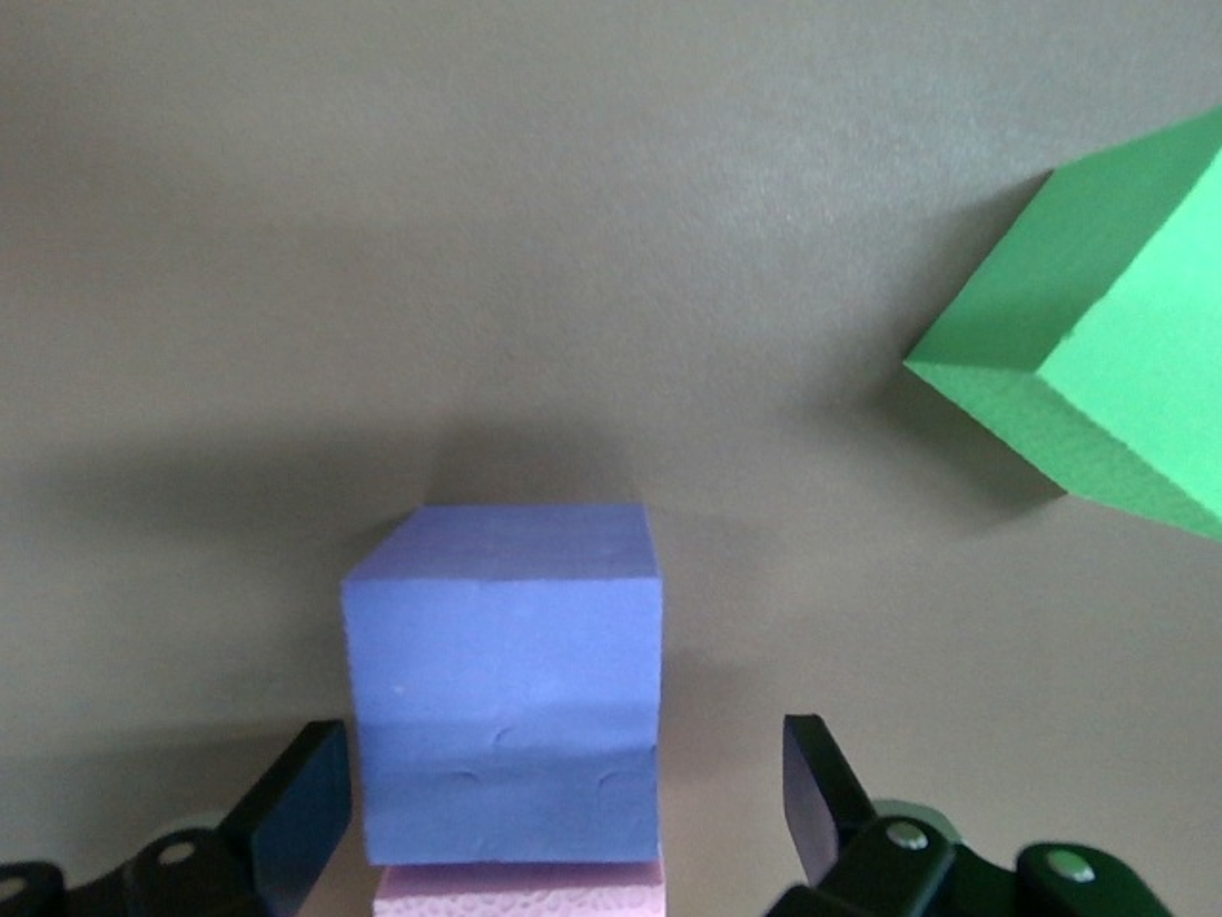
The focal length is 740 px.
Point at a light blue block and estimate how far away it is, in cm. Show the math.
Position in the image: (503, 621)
Edges: (354, 686), (660, 683)
Span in the image = sqrt((660 - 354)^2 + (686 - 683)^2) = 306 px
True span: about 5.5 cm
Depth = focal length * true span / span in the image = 740 * 5.5 / 306 = 13.3 cm
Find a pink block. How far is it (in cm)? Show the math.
Position in the image: (472, 889)
Edges: (379, 889), (663, 889)
Span in the image = 663 - 379 = 284 px
True span: about 5.6 cm
Depth = focal length * true span / span in the image = 740 * 5.6 / 284 = 14.6 cm
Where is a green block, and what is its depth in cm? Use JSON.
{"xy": [1079, 344], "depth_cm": 13.3}
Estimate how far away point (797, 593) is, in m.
0.202
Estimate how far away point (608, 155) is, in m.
0.181
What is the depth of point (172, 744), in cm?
20.6
